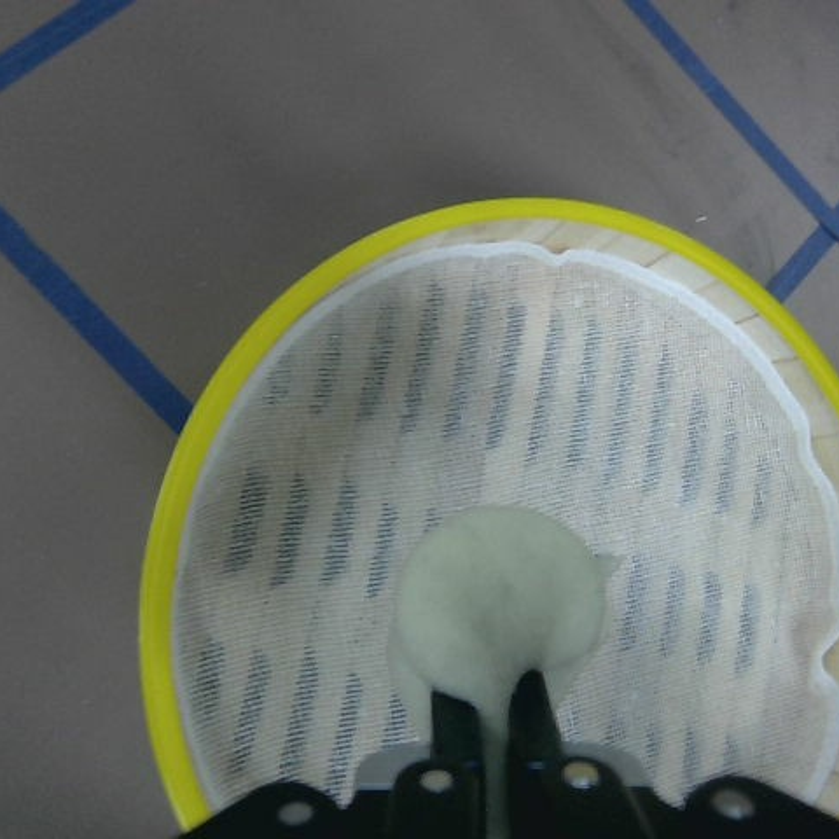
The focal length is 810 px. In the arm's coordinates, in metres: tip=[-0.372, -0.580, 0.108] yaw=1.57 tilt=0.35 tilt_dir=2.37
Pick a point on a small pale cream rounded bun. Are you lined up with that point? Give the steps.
Small pale cream rounded bun: at (500, 602)
Going straight down, the gripper lands at: (398, 658)
Offset right in the image ≈ 0.000 m
Offset up in the image ≈ 0.022 m
Image right, in the arm's axes = (cos(yaw), sin(yaw)) = (cos(1.57), sin(1.57)) = (0.001, 1.000)
Image up, in the arm's axes = (-sin(yaw), cos(yaw)) = (-1.000, 0.001)
Move = offset right × image right + offset up × image up = 0.000 × (0.001, 1.000) + 0.022 × (-1.000, 0.001) = (-0.022, 0.000) m
New position = tip + move = (-0.372, -0.580) + (-0.022, 0.000) = (-0.394, -0.580) m
Distance to move = √((-0.022)² + 0.000²) = 0.022 m
Lined up (within 0.02 m)? 0.022 ≥ 0.02, so no
